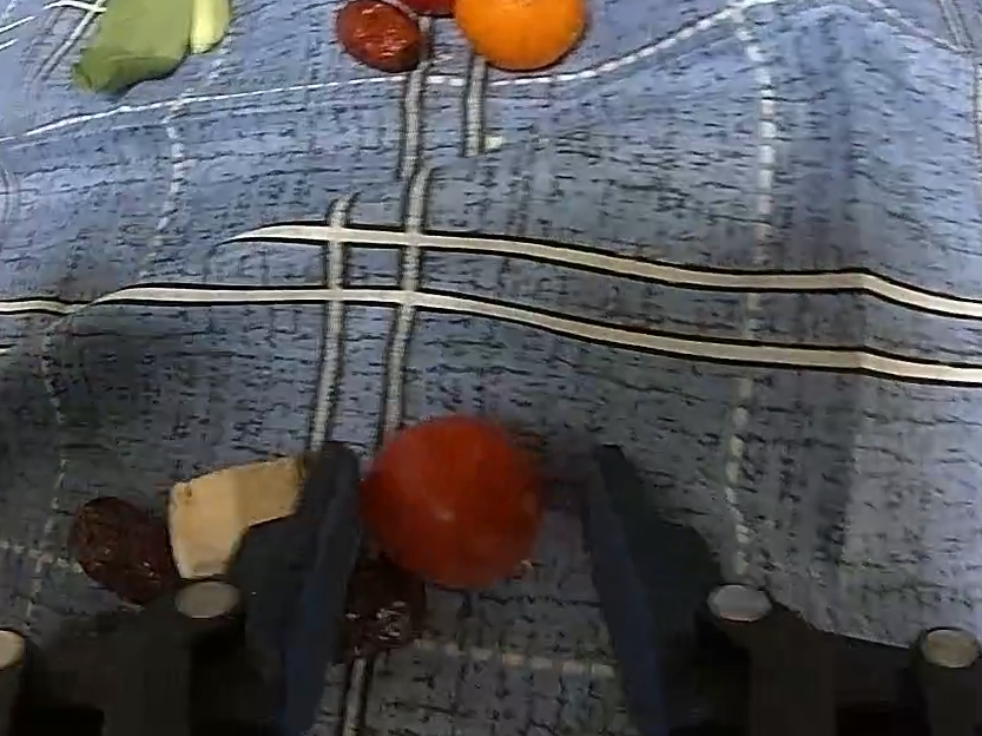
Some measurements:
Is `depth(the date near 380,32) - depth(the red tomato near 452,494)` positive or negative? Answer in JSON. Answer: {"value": "positive"}
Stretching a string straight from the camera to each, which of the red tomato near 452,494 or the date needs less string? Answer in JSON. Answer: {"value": "the red tomato"}
